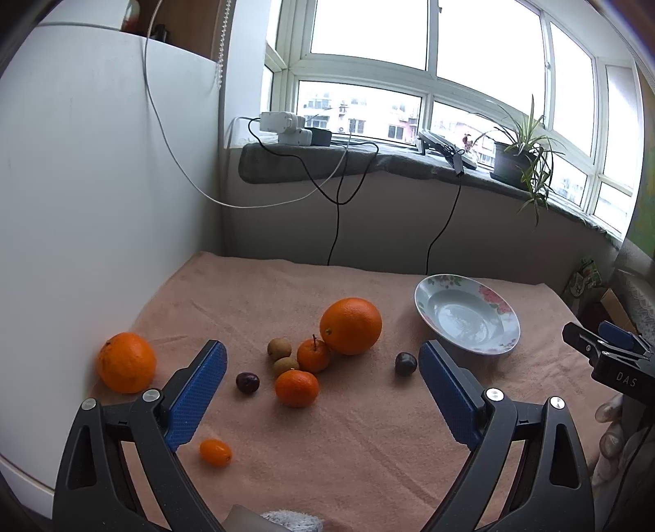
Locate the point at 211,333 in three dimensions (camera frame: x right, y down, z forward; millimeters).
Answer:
(-140, 77, 290)

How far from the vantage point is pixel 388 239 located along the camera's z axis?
1.826 ft

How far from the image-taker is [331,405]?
22.4 cm

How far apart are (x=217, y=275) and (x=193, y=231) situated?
116 mm

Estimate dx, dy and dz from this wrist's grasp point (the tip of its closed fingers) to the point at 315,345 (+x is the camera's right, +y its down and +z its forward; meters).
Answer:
(-0.007, 0.042, 0.126)

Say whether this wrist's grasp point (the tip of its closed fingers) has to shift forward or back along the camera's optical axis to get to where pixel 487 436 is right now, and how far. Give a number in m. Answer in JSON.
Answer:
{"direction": "back", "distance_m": 0.083}

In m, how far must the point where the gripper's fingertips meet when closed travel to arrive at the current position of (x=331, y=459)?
0.135

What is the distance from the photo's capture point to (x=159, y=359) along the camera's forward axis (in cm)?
24.1

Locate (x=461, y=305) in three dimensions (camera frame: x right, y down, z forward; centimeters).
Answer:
(22.8, 5.5, 36.3)

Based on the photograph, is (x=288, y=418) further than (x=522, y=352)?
No

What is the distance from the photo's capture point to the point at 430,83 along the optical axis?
35.88 inches

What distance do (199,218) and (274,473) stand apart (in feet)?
1.480

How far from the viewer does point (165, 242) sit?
34.1cm

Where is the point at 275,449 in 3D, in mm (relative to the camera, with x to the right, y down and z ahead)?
(-41, 156, 178)

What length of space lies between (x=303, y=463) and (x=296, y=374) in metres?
0.085

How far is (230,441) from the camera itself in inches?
6.99

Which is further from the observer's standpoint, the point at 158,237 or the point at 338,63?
the point at 338,63

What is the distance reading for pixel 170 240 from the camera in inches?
13.99

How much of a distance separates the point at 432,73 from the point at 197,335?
142.8 cm

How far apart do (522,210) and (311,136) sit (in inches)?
22.83

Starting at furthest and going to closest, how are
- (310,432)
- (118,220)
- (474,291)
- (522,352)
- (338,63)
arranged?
1. (338,63)
2. (474,291)
3. (522,352)
4. (118,220)
5. (310,432)

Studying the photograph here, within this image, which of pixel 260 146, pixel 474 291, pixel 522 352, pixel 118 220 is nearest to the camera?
pixel 118 220

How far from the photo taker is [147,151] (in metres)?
0.251

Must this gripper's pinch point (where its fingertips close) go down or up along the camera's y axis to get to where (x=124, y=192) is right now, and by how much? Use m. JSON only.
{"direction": "up", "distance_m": 0.133}

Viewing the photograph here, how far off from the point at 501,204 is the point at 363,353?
0.531 metres

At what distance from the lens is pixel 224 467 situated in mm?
154

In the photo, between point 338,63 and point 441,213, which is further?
point 338,63
